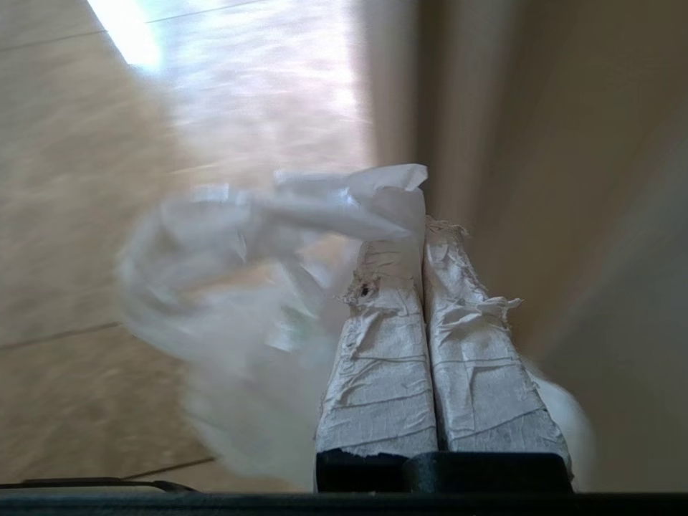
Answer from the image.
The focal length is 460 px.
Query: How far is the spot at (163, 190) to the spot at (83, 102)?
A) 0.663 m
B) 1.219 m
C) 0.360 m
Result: C
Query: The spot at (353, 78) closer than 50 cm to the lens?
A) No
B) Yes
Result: A
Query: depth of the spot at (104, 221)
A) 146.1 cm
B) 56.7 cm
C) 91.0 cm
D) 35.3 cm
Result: C
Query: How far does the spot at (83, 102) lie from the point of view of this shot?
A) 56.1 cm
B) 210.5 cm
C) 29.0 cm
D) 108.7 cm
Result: D
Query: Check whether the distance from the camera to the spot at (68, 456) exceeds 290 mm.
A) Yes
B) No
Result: A
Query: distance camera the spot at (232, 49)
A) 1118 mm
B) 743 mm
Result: A
